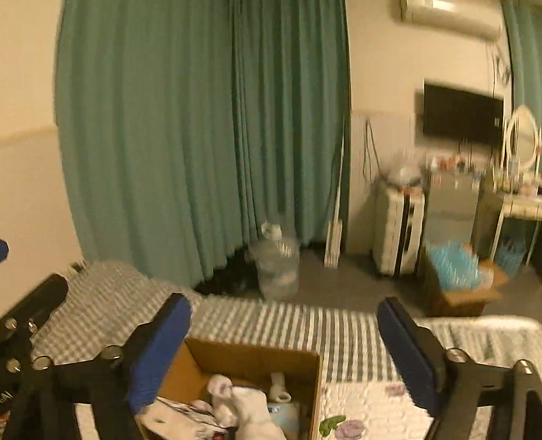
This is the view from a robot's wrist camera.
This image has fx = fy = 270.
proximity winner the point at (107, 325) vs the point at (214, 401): The point at (214, 401).
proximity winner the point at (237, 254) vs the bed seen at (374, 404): The bed seen at (374, 404).
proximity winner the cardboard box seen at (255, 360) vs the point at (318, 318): The cardboard box seen at (255, 360).
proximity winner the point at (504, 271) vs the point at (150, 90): The point at (150, 90).
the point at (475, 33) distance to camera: 1278 millimetres.
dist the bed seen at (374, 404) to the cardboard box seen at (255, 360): 209 millimetres.
